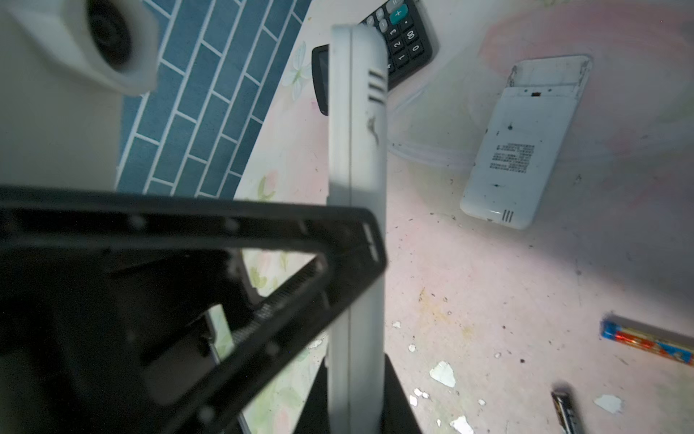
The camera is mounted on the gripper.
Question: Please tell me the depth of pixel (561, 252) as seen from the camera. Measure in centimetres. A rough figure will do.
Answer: 18 cm

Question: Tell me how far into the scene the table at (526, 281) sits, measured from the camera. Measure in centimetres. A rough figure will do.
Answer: 19 cm

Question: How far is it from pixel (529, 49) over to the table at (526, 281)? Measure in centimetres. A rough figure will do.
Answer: 19 cm

